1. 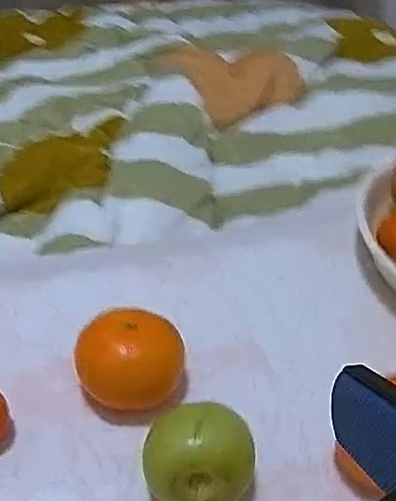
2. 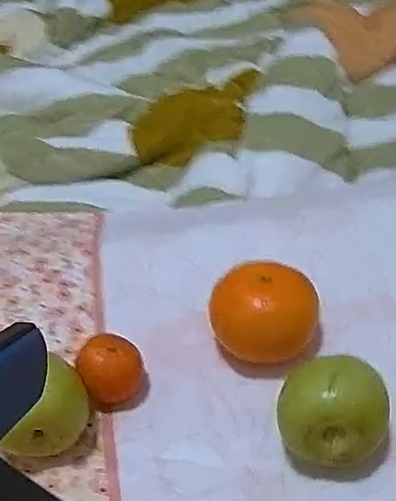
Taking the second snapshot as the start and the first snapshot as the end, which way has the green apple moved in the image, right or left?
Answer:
left
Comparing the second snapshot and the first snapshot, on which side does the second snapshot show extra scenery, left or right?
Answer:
left
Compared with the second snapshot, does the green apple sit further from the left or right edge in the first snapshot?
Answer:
right
